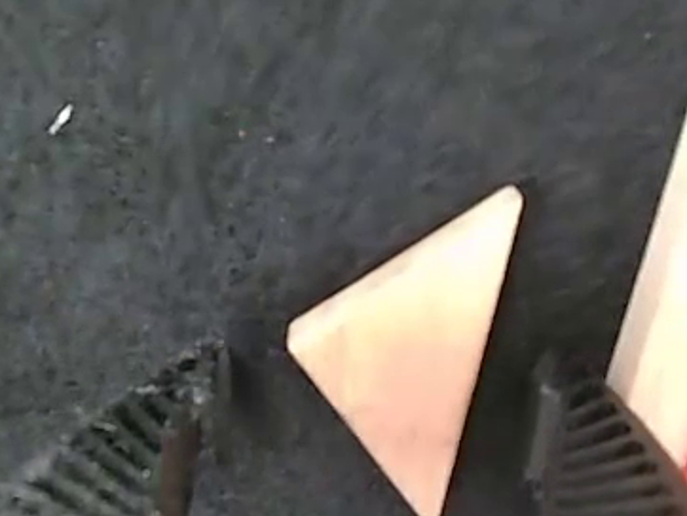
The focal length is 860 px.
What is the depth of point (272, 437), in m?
0.129
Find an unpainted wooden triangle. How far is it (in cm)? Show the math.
Location: (410, 350)
Endpoints: (304, 314), (480, 360)
Apparent span = √((480 − 304)² + (360 − 314)²) = 182 px
Physical span ≈ 2.5 cm
Depth = focal length × physical span ÷ apparent span = 860 × 2.5 ÷ 182 = 11.8 cm
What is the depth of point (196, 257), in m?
0.119
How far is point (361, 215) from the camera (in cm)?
11.5
